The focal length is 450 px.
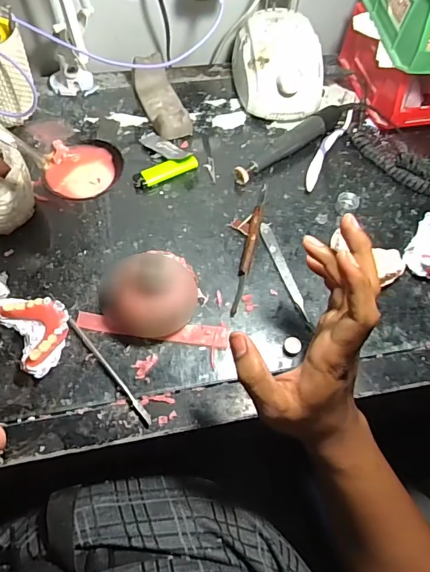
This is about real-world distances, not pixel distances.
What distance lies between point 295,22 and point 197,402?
0.483 metres

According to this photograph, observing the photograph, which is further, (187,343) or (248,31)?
(248,31)

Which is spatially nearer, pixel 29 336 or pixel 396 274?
pixel 29 336

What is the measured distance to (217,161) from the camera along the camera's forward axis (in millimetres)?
545

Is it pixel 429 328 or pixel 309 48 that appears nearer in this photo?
pixel 429 328

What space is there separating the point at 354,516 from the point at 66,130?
51.3 centimetres

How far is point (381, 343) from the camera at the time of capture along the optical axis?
44.9 centimetres

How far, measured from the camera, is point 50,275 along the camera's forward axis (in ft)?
1.501

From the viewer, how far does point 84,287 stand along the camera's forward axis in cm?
45.4

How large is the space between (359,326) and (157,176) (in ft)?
1.006

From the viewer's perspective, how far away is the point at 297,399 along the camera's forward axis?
0.339 m

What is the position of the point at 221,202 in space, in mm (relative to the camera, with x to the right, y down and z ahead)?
(8, -98, 514)

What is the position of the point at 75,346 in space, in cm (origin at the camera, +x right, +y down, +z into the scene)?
(-13.1, 5.5, 42.4)

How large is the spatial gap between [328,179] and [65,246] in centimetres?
31.4

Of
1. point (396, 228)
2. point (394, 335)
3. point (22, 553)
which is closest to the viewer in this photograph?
point (22, 553)

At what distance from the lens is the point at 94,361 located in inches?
16.50

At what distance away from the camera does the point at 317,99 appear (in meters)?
0.570

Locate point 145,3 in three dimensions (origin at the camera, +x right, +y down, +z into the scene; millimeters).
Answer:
(-90, -367, 552)

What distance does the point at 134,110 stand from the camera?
57.2 centimetres

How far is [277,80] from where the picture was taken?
535 millimetres

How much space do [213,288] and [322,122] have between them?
0.262 metres

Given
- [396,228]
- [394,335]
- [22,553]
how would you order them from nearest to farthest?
[22,553] < [394,335] < [396,228]

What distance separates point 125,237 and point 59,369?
153 mm
